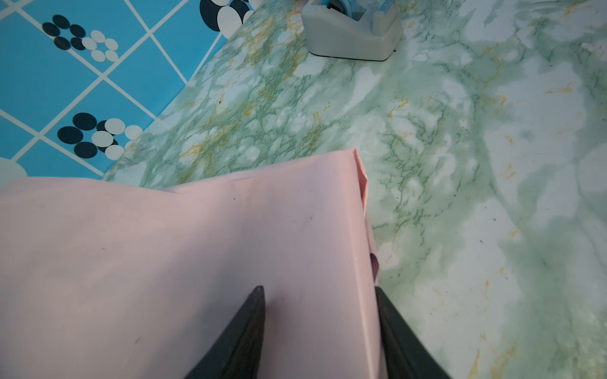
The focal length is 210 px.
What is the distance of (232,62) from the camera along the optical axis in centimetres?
35.2

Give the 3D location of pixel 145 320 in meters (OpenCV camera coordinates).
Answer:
(-0.089, 0.070, 0.110)

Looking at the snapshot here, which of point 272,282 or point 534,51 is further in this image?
point 534,51

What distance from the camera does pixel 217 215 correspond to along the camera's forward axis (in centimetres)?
13.2

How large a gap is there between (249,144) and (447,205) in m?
0.208

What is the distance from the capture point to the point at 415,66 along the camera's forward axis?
0.747 ft

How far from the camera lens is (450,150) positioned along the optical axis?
0.176 m

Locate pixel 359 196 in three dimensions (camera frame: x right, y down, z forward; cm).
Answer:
(2.1, 0.9, 10.1)

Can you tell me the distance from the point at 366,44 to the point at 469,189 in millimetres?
179

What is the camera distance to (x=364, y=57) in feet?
0.832

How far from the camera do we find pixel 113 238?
0.374 ft

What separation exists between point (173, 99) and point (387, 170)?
0.409 m

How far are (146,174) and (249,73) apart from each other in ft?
0.644

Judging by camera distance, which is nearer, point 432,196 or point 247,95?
point 432,196

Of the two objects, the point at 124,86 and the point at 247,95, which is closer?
the point at 247,95

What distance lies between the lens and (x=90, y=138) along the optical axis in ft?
1.077

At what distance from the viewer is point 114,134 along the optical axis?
1.146 ft
